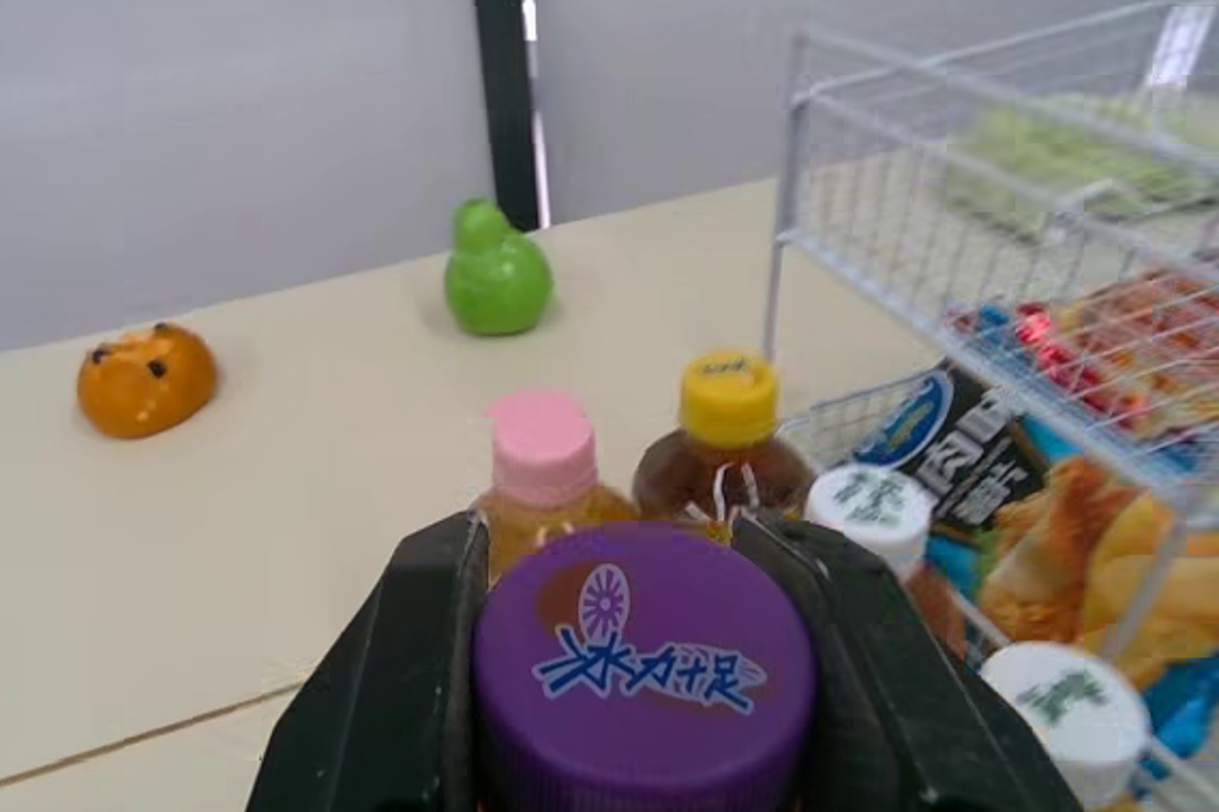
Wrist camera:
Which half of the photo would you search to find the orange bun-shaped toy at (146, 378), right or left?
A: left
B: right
A: left

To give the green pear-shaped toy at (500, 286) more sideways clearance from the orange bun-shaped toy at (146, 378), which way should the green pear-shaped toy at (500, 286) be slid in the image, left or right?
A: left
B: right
B: right

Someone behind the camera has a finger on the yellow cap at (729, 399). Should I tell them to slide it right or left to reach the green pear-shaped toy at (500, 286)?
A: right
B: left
B: left

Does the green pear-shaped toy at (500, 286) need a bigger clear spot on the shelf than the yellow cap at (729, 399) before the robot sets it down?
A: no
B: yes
B: yes

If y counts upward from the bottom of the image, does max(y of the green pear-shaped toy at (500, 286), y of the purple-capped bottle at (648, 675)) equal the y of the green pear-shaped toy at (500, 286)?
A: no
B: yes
B: yes

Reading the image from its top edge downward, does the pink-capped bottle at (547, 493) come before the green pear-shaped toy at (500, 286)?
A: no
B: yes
A: no

